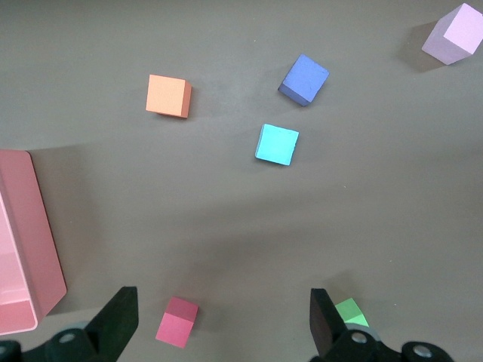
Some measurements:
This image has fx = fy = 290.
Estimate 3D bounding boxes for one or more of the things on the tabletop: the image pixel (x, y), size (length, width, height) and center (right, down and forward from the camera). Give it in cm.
1. pink cube: [179, 318]; [6.7, 5.9, 5.8]; [-12.5, 27.5, 57.6] cm

